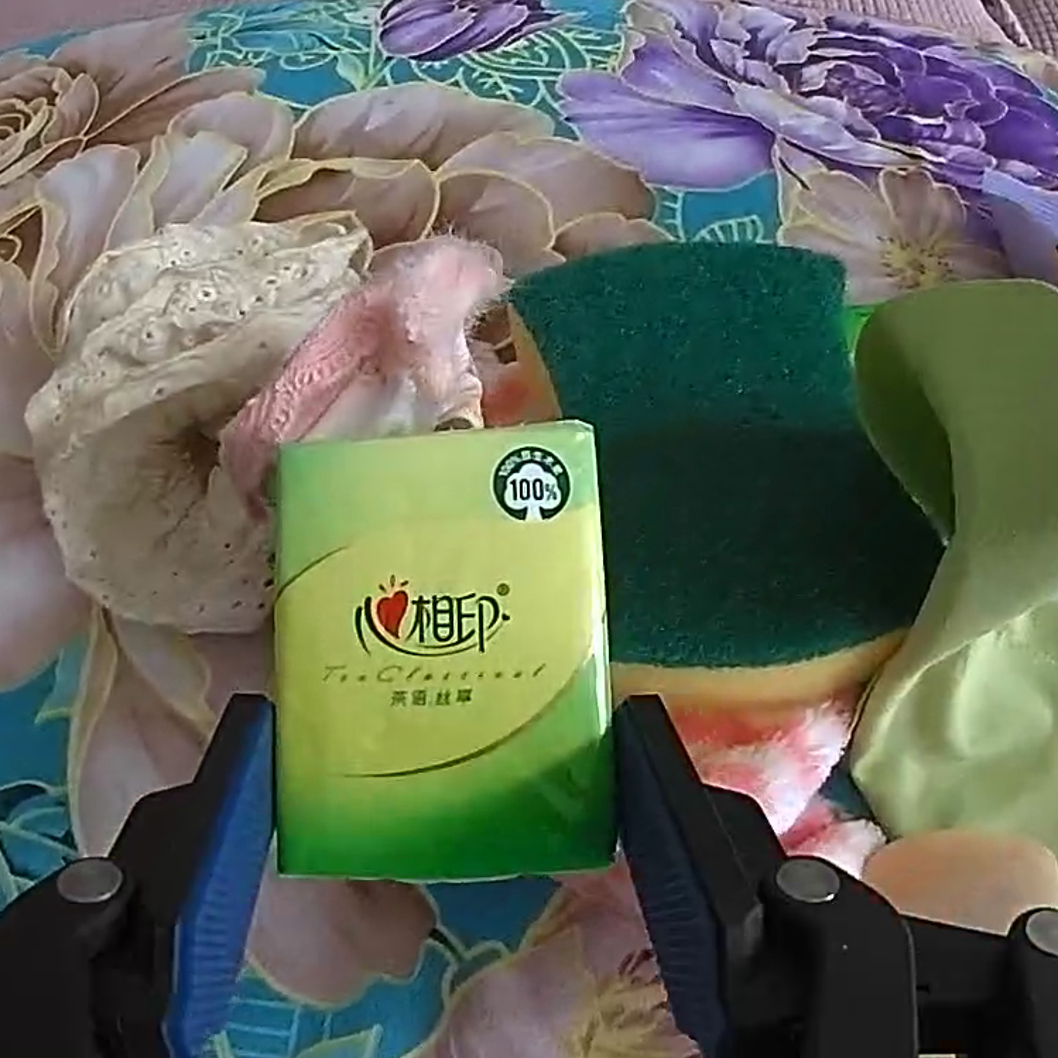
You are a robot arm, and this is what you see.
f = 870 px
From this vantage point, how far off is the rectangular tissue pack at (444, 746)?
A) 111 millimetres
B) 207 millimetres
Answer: A
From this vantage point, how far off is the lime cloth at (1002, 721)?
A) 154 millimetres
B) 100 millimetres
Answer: A
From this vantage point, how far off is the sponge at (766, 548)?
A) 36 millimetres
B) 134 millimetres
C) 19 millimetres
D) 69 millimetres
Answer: B
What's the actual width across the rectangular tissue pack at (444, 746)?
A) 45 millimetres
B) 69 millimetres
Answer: A
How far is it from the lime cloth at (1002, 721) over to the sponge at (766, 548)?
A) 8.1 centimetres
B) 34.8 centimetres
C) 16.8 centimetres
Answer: A
